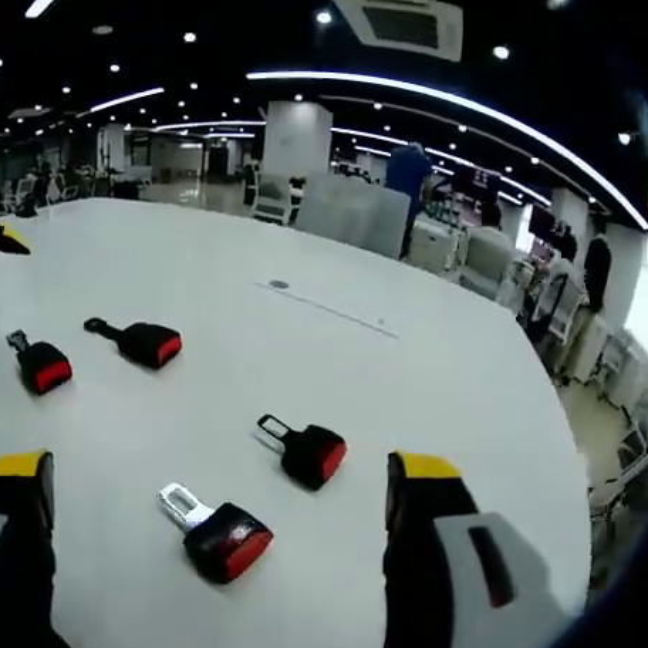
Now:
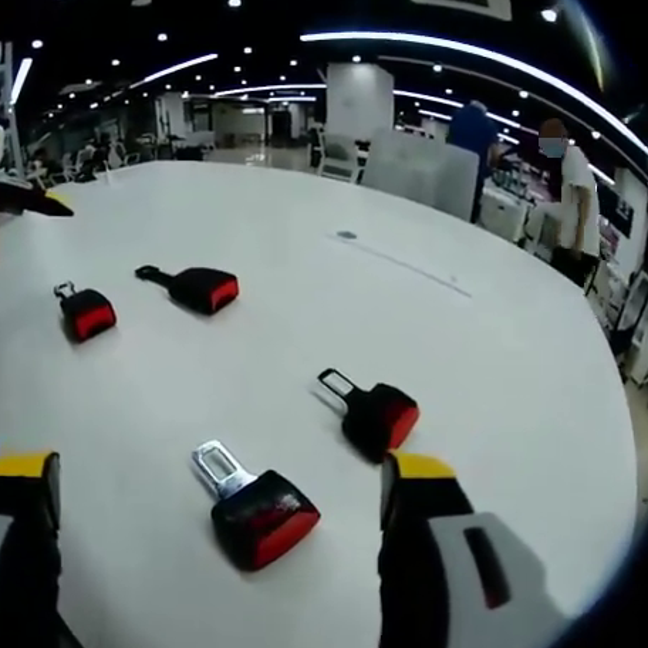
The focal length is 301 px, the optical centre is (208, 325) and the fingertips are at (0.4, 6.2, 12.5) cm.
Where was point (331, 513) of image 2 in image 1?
[281, 534]
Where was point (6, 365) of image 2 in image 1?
out of view
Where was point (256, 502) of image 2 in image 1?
[220, 529]
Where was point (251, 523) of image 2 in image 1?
[218, 546]
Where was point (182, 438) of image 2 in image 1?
[145, 483]
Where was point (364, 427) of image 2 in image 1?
[300, 462]
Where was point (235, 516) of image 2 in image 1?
[204, 542]
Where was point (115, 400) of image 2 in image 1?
[80, 451]
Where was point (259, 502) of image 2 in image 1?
[222, 528]
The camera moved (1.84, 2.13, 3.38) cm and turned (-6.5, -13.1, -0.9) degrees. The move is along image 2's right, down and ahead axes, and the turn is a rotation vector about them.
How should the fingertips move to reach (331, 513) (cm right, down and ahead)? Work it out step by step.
Match in image 1: (281, 534)
Lens distortion: too large to triangulate
Estimated depth: about 14.8 cm
Right of the camera: about 7.6 cm
Down from the camera: about 11.7 cm
Offset = (right, down, depth) - fingertips = (7.6, 11.7, 14.8) - (0.4, 6.2, 12.5) = (7.2, 5.5, 2.3) cm
Between the fingers? no
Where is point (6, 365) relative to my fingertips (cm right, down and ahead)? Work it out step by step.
Match in image 1: out of view, so can't triangulate
Estimated depth: about 27.1 cm
Right of the camera: about -21.9 cm
Down from the camera: about 4.4 cm
Offset = (right, down, depth) - fingertips = (-21.9, 4.4, 27.1) - (0.4, 6.2, 12.5) = (-22.3, -1.8, 14.6) cm
Between the fingers? no
